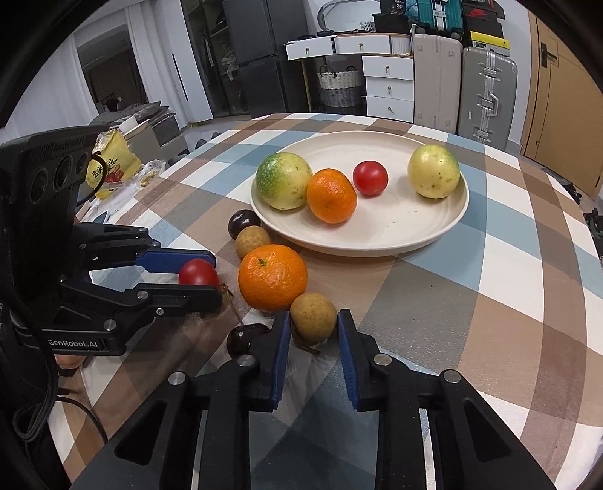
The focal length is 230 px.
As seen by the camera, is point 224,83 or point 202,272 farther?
point 224,83

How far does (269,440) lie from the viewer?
0.329 ft

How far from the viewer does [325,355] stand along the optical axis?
0.131 meters

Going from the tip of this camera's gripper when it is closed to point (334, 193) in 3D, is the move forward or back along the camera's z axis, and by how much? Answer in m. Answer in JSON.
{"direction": "forward", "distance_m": 0.040}

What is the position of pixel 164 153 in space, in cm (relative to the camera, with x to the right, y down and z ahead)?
(-112.9, -82.5, 136.2)

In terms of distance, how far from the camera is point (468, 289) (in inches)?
5.54

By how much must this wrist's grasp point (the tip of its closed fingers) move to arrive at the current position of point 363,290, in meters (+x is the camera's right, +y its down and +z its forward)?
(0.034, -0.016, 0.027)

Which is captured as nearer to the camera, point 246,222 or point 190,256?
point 190,256

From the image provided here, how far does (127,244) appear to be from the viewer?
0.121 metres

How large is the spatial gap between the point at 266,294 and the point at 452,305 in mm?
123

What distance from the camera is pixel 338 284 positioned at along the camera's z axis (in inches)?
6.38

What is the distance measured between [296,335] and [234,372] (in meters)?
0.064

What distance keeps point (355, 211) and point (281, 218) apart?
68 mm

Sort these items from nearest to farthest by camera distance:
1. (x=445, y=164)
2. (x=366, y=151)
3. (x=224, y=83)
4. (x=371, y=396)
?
(x=371, y=396) → (x=445, y=164) → (x=366, y=151) → (x=224, y=83)

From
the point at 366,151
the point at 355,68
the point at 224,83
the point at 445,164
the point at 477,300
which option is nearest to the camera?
the point at 477,300

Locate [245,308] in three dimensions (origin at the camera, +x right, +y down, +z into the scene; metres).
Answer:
(-0.049, 0.034, 0.160)

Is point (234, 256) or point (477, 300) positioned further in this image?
point (234, 256)

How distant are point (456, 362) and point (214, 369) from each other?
155 mm

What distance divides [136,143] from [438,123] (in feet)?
6.428

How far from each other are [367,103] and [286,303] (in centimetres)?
185.3

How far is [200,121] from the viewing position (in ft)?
8.792

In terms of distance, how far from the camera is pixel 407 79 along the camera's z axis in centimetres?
114.4

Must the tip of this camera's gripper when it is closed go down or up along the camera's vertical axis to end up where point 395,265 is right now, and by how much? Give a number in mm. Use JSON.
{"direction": "up", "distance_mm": 33}

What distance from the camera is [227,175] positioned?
1.001 feet

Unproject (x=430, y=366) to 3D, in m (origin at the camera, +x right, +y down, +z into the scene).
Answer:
(0.070, 0.063, 0.114)

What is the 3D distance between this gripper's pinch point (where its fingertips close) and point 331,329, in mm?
11

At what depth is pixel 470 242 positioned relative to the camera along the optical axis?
0.546ft
